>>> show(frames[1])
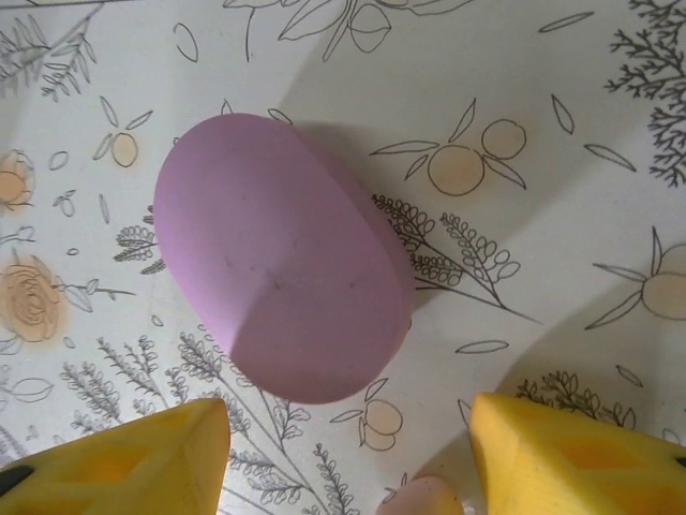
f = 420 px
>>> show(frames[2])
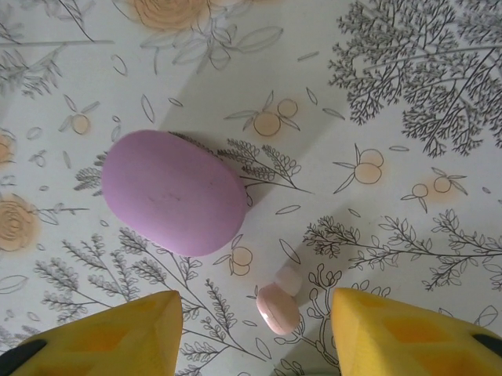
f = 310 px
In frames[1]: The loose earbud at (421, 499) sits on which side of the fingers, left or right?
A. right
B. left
A.
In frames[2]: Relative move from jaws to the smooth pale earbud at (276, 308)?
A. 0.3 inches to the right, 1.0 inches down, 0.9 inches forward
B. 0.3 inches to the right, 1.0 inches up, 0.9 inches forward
A.
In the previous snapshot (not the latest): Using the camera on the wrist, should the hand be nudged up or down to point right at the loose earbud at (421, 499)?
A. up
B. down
B.
